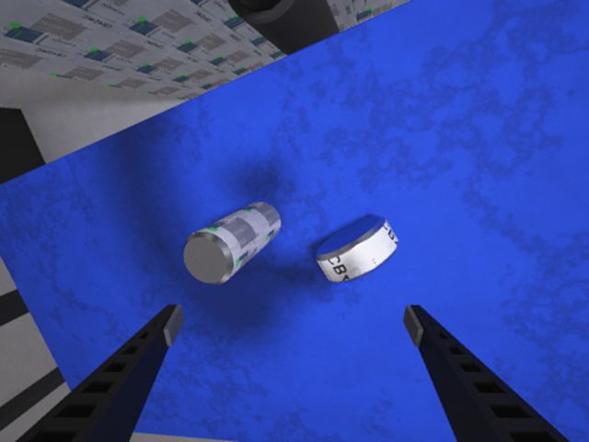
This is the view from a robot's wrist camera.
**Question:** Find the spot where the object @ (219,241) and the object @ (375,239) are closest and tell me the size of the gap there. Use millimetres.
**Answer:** 59

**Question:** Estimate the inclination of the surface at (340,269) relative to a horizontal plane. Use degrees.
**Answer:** 17

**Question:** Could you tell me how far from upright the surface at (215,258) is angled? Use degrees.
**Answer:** 90

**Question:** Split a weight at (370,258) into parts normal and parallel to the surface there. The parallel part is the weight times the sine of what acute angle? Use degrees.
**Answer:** 25

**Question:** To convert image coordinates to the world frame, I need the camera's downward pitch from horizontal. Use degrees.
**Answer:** 66

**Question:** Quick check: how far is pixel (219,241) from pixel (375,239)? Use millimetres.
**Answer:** 143

